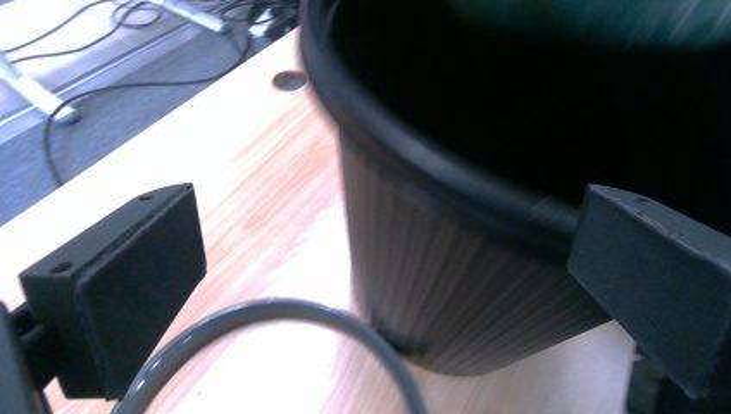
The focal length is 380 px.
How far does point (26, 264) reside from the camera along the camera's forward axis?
0.371m

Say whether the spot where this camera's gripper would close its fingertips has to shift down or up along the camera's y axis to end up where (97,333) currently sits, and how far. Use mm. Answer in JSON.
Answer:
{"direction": "down", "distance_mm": 25}

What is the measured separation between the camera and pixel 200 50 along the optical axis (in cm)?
164.5

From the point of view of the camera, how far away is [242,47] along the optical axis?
167.6 centimetres

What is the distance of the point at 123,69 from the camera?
5.048 ft

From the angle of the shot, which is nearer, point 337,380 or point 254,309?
point 337,380

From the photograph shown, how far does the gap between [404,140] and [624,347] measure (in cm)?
35.4

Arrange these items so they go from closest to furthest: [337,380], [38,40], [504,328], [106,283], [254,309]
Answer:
1. [106,283]
2. [504,328]
3. [337,380]
4. [254,309]
5. [38,40]

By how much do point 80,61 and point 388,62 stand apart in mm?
1862

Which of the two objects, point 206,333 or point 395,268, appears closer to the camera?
point 395,268

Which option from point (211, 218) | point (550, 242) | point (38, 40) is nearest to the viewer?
point (550, 242)

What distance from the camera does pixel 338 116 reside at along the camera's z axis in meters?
0.136

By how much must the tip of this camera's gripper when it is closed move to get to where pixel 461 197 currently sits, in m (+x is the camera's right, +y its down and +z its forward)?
(0.026, 0.002, 0.012)

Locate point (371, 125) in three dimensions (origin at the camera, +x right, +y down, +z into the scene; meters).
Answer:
(0.002, -0.028, 0.128)

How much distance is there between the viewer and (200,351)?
330 millimetres

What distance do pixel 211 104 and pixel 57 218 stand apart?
0.227m

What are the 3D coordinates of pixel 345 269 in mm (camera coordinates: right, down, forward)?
(-20, 64, 382)

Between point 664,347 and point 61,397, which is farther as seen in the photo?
point 61,397

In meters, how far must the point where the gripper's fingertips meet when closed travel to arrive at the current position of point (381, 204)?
0.054

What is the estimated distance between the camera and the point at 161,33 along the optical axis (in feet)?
5.590

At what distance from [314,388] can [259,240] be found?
0.524 feet

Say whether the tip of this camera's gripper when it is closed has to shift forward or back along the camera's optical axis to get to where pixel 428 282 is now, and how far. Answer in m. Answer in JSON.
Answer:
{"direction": "forward", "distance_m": 0.075}

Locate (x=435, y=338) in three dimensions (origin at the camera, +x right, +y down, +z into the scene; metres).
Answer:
(0.045, 0.085, 0.242)

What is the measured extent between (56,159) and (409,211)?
1537 mm

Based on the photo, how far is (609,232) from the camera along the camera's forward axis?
79mm

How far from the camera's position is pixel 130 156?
459mm

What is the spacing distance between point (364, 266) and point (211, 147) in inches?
12.69
